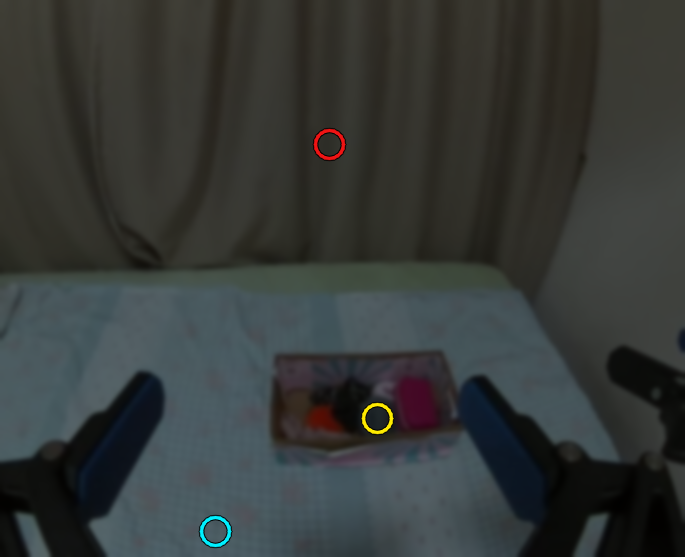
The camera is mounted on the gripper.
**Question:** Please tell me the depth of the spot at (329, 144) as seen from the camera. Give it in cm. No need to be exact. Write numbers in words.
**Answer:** eighty-six centimetres

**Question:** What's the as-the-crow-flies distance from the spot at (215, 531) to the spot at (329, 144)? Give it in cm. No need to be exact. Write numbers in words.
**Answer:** eighty-eight centimetres

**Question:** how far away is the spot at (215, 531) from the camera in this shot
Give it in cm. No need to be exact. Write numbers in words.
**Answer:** forty-two centimetres

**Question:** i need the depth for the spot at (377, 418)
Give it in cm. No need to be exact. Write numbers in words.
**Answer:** fifty-six centimetres

